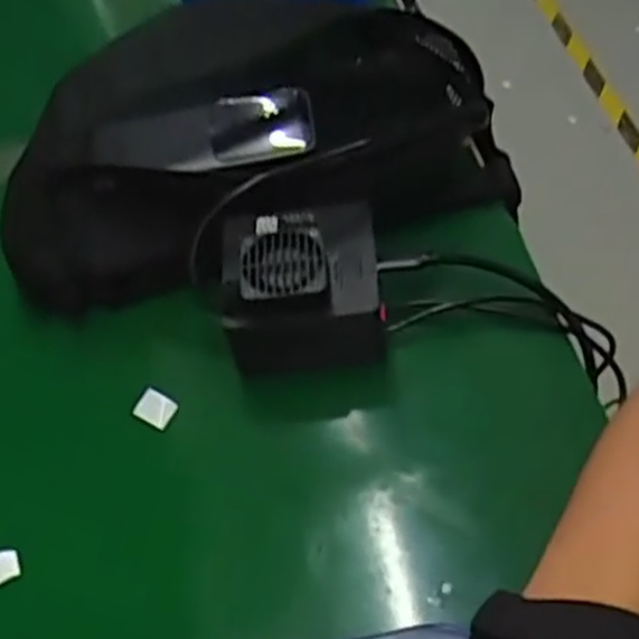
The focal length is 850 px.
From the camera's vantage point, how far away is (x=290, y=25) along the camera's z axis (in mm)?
490

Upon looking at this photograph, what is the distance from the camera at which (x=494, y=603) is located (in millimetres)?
269

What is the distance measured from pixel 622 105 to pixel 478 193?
4.650ft

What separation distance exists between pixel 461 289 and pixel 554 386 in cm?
6.9

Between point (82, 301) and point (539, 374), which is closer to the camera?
point (539, 374)

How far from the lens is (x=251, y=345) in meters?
0.42

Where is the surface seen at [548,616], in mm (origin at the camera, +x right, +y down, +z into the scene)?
(72, 93, 257)

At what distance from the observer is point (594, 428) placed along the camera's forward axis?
402mm

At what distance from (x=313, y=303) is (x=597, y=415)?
14.7 centimetres

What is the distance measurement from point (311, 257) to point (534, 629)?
20.9 centimetres

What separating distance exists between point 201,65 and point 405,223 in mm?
147

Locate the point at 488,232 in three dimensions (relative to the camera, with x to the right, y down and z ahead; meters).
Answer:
(0.096, -0.049, 0.480)

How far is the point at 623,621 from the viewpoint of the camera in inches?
9.80

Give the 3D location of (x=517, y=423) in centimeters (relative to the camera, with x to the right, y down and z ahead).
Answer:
(9.7, 5.1, 40.9)

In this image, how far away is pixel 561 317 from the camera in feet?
1.41

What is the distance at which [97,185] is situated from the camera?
437 millimetres

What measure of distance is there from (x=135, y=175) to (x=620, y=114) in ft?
4.97

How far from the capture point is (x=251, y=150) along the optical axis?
1.554 feet

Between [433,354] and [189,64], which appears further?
[189,64]

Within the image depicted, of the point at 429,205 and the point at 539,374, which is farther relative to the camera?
the point at 429,205

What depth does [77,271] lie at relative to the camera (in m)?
0.47
